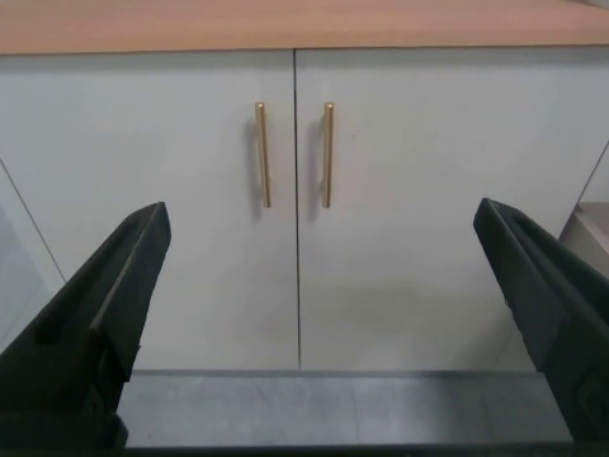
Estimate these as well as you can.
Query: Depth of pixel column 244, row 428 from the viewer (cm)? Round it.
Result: The depth is 89 cm.
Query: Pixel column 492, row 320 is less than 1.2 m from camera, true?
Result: yes
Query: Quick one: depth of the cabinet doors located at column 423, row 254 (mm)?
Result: Its depth is about 666 mm.
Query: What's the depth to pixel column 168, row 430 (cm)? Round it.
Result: It's about 88 cm away.
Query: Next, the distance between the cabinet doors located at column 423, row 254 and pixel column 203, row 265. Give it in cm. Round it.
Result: I get 35 cm.
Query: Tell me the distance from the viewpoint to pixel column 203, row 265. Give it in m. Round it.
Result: Roughly 0.68 m.
